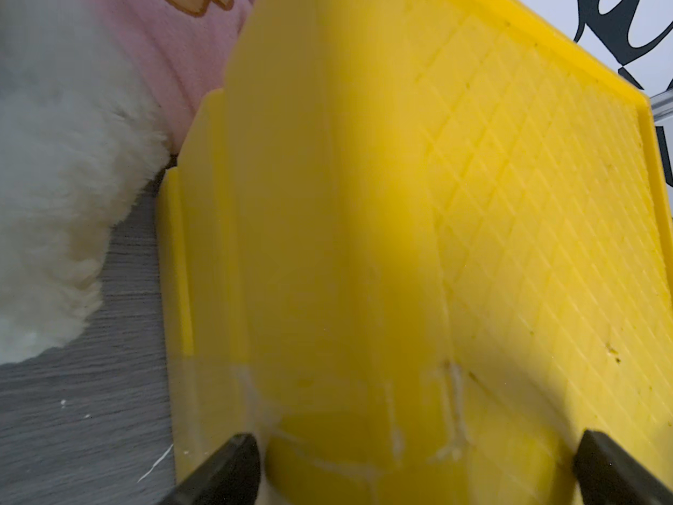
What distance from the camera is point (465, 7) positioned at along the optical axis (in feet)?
0.307

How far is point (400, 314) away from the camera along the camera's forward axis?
6.2cm

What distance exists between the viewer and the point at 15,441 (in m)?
0.211

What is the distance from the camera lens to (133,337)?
23.9 cm

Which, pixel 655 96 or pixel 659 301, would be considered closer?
pixel 659 301

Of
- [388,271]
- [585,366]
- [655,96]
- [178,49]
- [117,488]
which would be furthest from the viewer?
[655,96]

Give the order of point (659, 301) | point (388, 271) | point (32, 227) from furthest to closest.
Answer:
1. point (32, 227)
2. point (659, 301)
3. point (388, 271)

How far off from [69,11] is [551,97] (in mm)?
197

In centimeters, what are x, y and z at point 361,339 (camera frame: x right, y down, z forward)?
(0.5, 1.4, 6.5)

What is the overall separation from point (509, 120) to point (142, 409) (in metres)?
0.242

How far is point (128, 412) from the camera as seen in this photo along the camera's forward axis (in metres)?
0.232

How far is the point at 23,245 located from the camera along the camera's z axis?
0.546 feet

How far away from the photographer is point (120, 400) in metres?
0.231

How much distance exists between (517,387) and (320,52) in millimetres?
80

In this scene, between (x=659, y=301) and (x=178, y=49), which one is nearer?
(x=659, y=301)

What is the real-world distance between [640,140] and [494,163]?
0.122m

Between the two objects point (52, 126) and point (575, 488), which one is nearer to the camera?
point (575, 488)

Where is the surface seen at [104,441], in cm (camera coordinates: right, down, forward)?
(-12.0, 9.5, 22.6)

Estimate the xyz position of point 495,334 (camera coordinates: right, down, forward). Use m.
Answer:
(0.036, 0.017, 0.076)

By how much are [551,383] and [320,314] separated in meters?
0.061

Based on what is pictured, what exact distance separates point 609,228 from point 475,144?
0.074 m

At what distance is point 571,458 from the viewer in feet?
0.266

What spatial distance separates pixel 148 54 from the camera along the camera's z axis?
0.189 metres
